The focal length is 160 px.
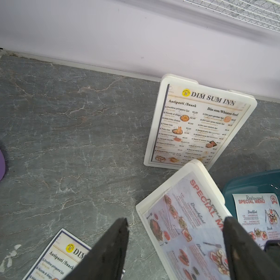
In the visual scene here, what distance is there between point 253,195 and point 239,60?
0.39 m

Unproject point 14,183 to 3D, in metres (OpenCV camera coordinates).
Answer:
(-0.235, 0.078, 0.362)

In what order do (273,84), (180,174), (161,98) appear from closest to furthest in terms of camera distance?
1. (180,174)
2. (161,98)
3. (273,84)

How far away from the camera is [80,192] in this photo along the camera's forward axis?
360 millimetres

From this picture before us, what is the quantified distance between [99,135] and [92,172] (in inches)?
3.46

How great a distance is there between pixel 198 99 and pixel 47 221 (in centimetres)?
34.7

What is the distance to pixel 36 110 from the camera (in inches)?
16.93

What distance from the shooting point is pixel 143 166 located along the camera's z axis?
391 millimetres

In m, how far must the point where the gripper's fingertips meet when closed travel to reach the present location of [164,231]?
0.21

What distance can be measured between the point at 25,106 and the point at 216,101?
0.43 meters

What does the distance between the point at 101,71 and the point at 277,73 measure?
0.59 m

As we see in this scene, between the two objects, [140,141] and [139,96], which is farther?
[139,96]

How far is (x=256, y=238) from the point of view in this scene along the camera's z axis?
1.085 ft

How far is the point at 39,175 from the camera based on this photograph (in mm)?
370

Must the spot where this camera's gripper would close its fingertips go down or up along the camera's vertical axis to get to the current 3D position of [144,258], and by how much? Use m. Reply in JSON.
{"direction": "down", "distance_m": 0.169}

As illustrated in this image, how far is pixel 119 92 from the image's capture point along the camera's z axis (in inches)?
18.63

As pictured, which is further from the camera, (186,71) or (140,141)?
(186,71)

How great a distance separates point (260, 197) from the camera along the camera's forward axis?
37.1 cm

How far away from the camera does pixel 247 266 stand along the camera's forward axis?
59mm

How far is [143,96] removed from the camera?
0.48 metres

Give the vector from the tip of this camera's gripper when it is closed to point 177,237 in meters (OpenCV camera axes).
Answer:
(0.041, 0.100, 0.158)

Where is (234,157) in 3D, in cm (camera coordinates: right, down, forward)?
(27.9, 4.9, 42.2)

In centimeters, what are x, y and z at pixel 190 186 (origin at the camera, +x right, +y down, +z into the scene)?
(6.4, 5.5, 19.1)

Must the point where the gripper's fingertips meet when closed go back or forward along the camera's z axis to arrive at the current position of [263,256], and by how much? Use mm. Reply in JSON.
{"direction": "back", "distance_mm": 38}

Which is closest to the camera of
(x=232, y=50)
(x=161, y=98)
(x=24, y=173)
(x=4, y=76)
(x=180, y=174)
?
(x=180, y=174)

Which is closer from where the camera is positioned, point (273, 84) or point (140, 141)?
point (140, 141)

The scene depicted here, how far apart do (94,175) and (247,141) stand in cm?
45.1
